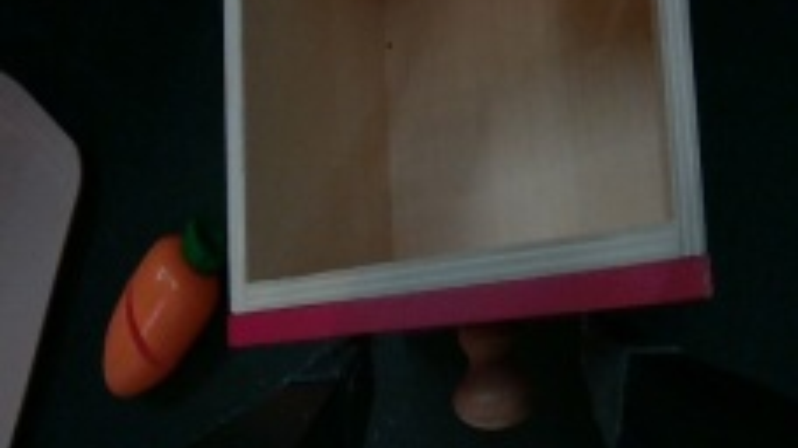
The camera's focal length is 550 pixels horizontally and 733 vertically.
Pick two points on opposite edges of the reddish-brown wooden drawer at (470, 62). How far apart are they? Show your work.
True span ≈ 10.5 cm
Edge pixels: (225, 87), (692, 41)
Apparent span = sqrt((692 - 225)^2 + (87 - 41)^2) = 469 px
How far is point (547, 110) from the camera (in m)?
0.189
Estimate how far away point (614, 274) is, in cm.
10.1
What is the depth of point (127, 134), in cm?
27.4
